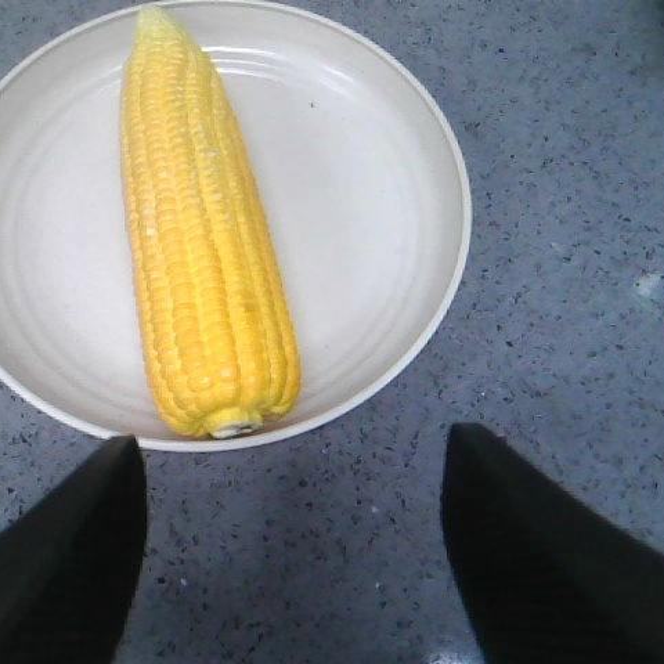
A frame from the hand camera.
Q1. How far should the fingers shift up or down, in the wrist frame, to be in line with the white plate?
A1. Up 21 mm

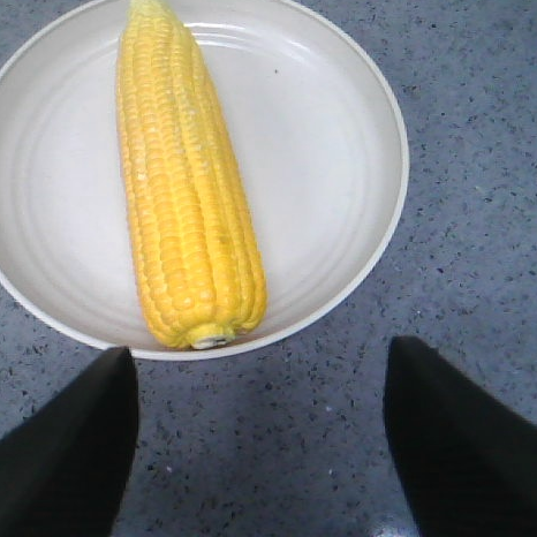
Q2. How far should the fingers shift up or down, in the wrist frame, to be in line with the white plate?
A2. Up 21 mm

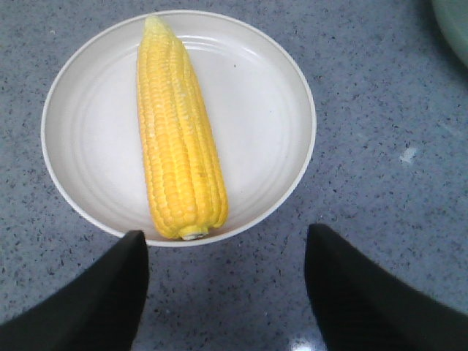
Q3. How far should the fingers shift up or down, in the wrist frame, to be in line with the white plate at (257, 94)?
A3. Up 13 mm

